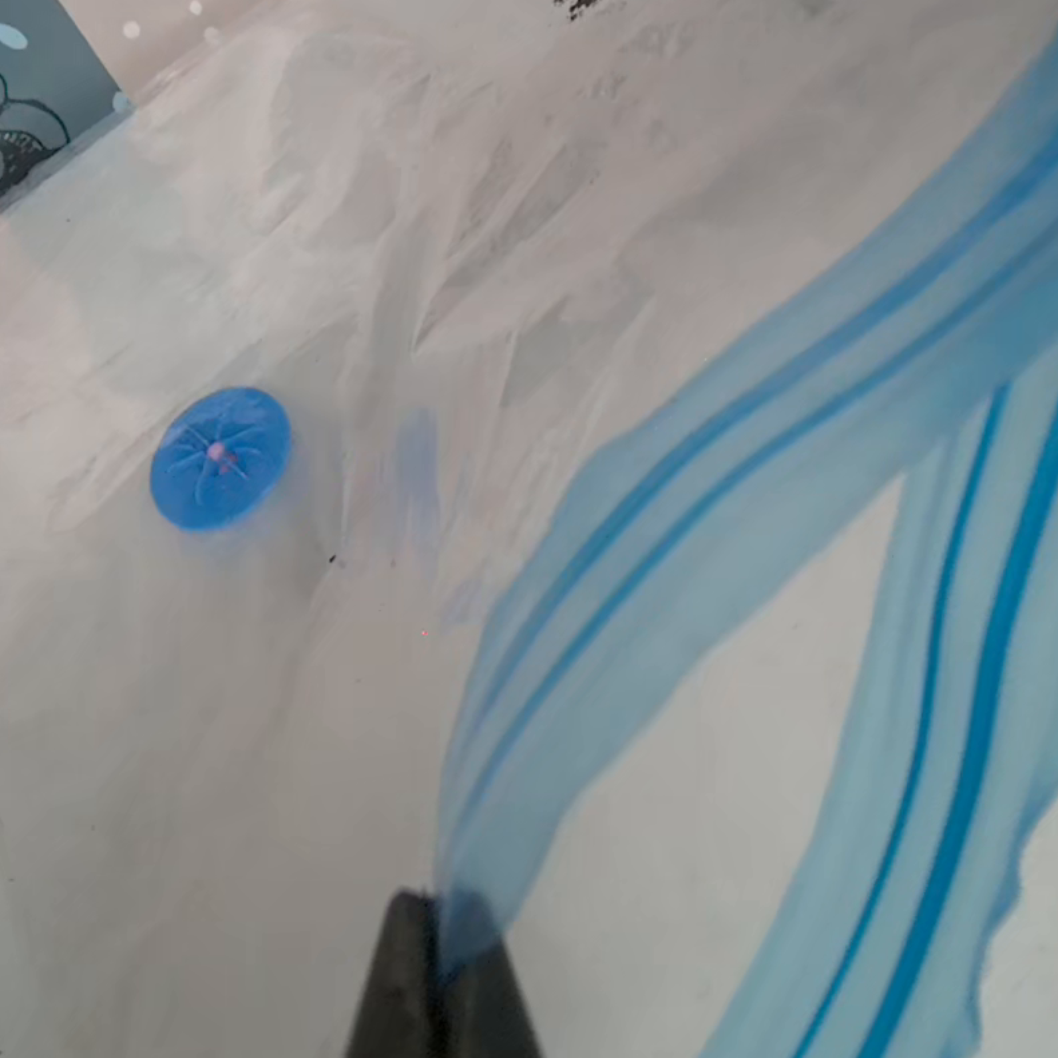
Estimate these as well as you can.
### Suppose the round blue valve and a cup placed at the exact middle of the image trade positions. Which way does the cup travel, right or left?
Left

### If the round blue valve slid sideways at a constant speed, which way, left or right, would get it out of the photo later?
Right

